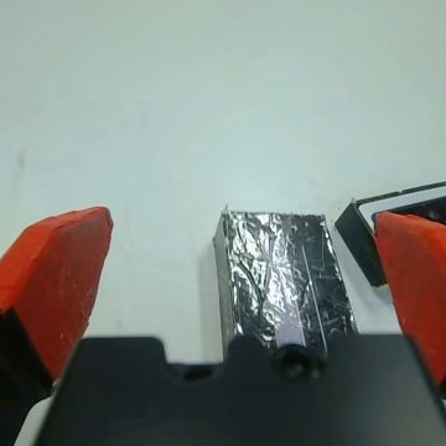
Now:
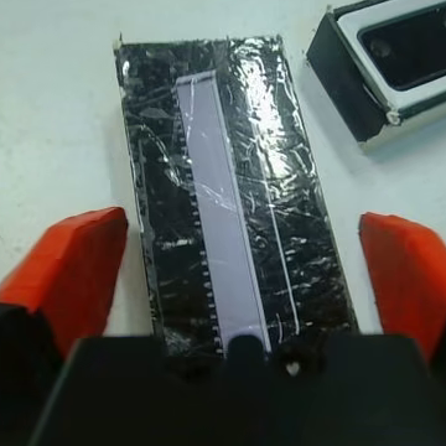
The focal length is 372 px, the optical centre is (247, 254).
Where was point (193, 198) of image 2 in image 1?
[268, 315]
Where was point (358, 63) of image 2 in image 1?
[374, 235]
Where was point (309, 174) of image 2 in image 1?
[346, 306]
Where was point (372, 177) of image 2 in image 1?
[384, 313]
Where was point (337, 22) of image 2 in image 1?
[358, 208]
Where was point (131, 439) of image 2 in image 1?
on the gripper
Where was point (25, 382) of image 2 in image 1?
on the gripper
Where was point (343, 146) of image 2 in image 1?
[362, 288]
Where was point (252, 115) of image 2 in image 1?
[307, 262]
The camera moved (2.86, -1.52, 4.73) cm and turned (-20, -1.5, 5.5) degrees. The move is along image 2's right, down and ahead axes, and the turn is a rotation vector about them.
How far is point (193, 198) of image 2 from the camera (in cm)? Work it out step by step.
Match in image 1: (268, 315)
Lens distortion: small
With the camera's turn undone = (268, 315) rotated by (20, 1.5, -5.5) degrees = (277, 181)
Shift in x = 277 - 193 = 84 px
Pixels from centre = 277 - 247 = 30 px
Depth = (focal length × move right - pixels from centre × move ahead) / shift = (372 × 2.86 - 30 × 4.73) / 84 = (1063.92 - 141.9) / 84 = 922.02 / 84 = 11.0 cm
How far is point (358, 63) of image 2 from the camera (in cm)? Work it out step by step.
Match in image 1: (374, 235)
Lens distortion: small
With the camera's turn undone = (374, 235) rotated by (20, 1.5, -5.5) degrees = (388, 81)
Shift in x = 388 - 358 = 30 px
Pixels from centre = 388 - 247 = 141 px
Depth = (focal length × move right - pixels from centre × move ahead) / shift = (372 × 2.86 - 141 × 4.73) / 30 = (1063.92 - 666.93) / 30 = 396.99 / 30 = 13.2 cm
